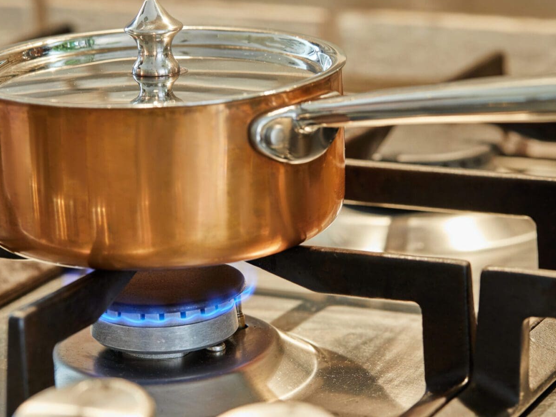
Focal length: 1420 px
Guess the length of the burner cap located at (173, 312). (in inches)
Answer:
about 2.6 inches
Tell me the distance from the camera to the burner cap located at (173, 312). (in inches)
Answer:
about 22.8 inches
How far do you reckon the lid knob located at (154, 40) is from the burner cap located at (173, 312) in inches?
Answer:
about 4.5 inches
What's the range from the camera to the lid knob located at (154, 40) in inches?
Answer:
about 23.3 inches
